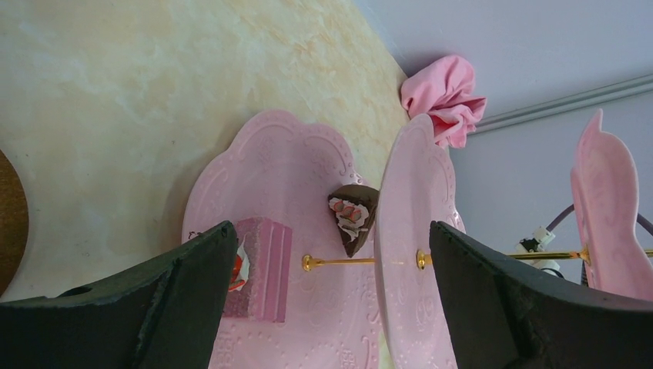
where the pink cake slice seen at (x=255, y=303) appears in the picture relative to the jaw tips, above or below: below
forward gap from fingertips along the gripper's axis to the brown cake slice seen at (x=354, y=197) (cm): 12.2
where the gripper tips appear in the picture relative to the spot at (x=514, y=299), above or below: above
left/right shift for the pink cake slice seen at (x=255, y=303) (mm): left 46
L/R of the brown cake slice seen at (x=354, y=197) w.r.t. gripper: right
